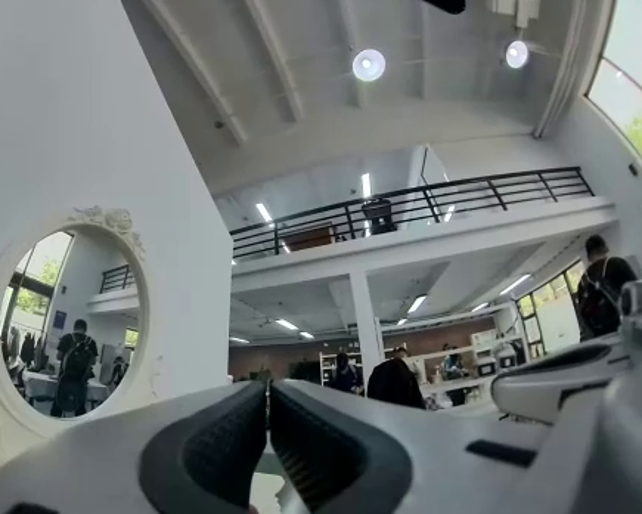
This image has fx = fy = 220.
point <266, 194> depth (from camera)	5.21 m
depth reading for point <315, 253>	3.54 m
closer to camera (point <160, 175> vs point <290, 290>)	Point <160, 175>
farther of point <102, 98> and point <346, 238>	Point <346, 238>
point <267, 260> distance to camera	3.62 m
